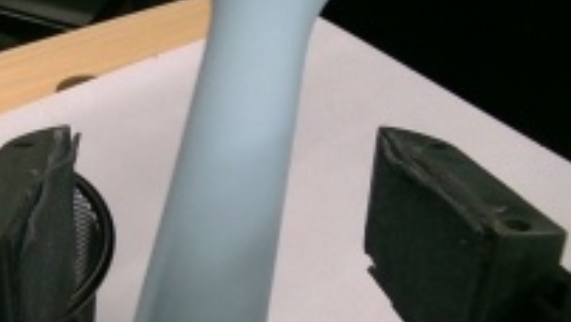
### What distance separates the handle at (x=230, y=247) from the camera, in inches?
4.7 inches

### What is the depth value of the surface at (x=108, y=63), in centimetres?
50.6 centimetres

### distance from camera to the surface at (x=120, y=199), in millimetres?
365 millimetres

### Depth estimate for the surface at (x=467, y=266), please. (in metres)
0.084 metres

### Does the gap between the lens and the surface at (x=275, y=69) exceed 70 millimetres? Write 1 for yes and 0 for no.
1

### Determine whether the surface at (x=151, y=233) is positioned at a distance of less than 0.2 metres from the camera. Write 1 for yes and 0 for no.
0

